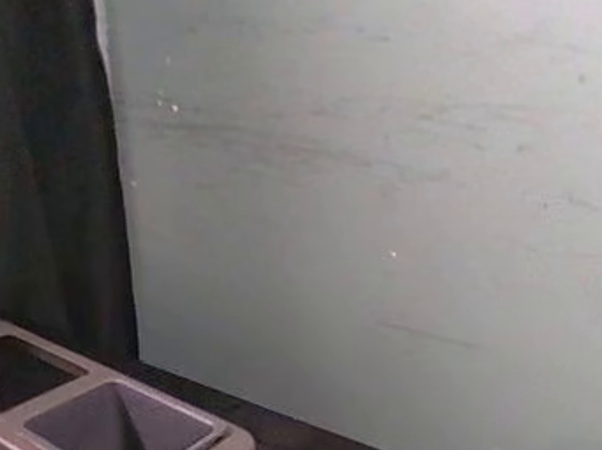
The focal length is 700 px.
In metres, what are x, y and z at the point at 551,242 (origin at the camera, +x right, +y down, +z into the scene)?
(0.253, 0.018, 0.704)

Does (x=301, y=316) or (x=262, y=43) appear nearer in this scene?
(x=262, y=43)

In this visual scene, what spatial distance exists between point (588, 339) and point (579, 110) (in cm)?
23.3

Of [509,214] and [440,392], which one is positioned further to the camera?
[440,392]

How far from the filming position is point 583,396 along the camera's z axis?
725 millimetres

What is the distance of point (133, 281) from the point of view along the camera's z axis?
1.048 meters

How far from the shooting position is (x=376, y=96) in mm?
765

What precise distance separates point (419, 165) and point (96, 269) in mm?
501

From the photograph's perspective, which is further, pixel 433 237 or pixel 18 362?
pixel 433 237

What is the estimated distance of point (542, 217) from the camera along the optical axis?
27.69 inches

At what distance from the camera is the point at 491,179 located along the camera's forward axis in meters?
0.721

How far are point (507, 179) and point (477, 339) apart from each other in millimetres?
186

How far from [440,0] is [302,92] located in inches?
7.37

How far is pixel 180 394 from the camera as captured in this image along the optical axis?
0.586 m

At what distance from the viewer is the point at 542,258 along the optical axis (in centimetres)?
71.3

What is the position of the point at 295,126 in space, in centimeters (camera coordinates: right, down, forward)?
(-0.6, -11.5, 83.0)

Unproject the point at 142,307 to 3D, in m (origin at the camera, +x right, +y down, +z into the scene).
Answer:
(-0.243, 0.128, 1.055)

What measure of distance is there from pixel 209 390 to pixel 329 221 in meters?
0.309

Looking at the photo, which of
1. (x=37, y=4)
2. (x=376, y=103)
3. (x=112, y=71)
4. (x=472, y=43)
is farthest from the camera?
(x=112, y=71)

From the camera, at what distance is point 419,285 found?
0.796 meters

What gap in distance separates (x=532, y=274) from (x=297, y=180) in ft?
0.965

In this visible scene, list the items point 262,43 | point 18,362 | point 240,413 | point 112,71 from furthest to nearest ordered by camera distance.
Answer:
point 112,71, point 262,43, point 240,413, point 18,362

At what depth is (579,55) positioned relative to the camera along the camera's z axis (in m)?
0.649
